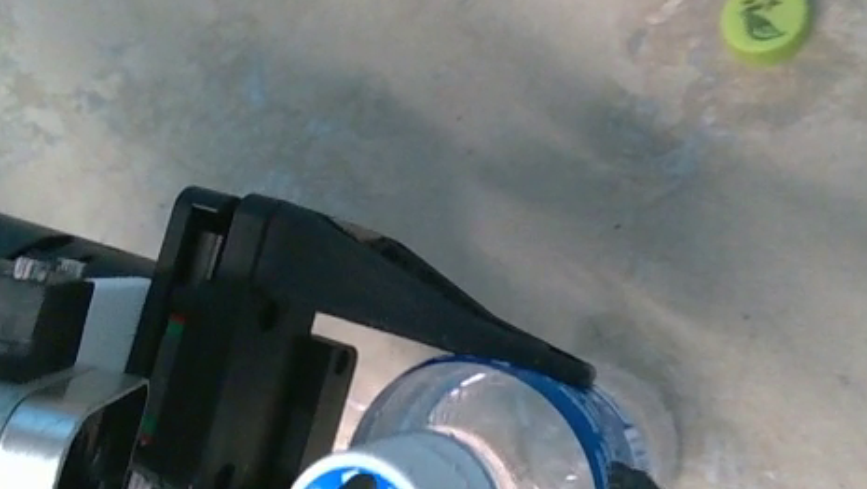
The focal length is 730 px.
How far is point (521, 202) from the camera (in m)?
0.30
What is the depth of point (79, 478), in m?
0.11
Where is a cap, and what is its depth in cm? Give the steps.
Location: (769, 12)
Edges: (720, 20), (811, 20)
Size in the image = 811 - 720 = 91 px
Real size ~ 3.1 cm
Depth = focal length * real size / size in the image = 730 * 3.1 / 91 = 24.9 cm
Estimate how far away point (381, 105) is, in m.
0.34
